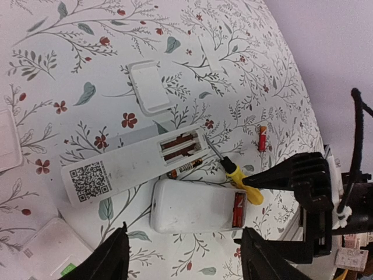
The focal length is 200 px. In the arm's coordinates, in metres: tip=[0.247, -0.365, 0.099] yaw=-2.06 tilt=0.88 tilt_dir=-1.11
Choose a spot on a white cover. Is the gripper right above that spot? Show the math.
White cover: at (148, 87)
Going straight down, the gripper lands at: (125, 212)
Gap right in the picture ≈ 0.017 m
Gap up in the picture ≈ 0.127 m
Picture right, in the arm's axes = (cos(yaw), sin(yaw)) = (cos(-2.06), sin(-2.06)) = (-0.470, -0.883)
Picture up, in the arm's axes = (-sin(yaw), cos(yaw)) = (0.883, -0.470)
Move = gap right × picture right + gap up × picture up = 0.017 × (-0.470, -0.883) + 0.127 × (0.883, -0.470) = (0.104, -0.075) m
Goal = tip + move = (0.247, -0.365) + (0.104, -0.075) = (0.351, -0.440) m
Length of the move = √(0.104² + (-0.075)²) = 0.128 m
Lined up (within 0.02 m)? 0.128 ≥ 0.02, so no
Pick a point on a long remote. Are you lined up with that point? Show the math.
Long remote: at (116, 169)
Going straight down, the gripper lands at: (125, 212)
Gap right in the picture ≈ -0.016 m
Gap up in the picture ≈ 0.038 m
Picture right, in the arm's axes = (cos(yaw), sin(yaw)) = (cos(-2.06), sin(-2.06)) = (-0.470, -0.883)
Picture up, in the arm's axes = (-sin(yaw), cos(yaw)) = (0.883, -0.470)
Move = gap right × picture right + gap up × picture up = -0.016 × (-0.470, -0.883) + 0.038 × (0.883, -0.470) = (0.041, -0.004) m
Goal = tip + move = (0.247, -0.365) + (0.041, -0.004) = (0.288, -0.369) m
Length of the move = √(0.041² + (-0.004)²) = 0.041 m
Lined up (within 0.02 m)? 0.041 ≥ 0.02, so no
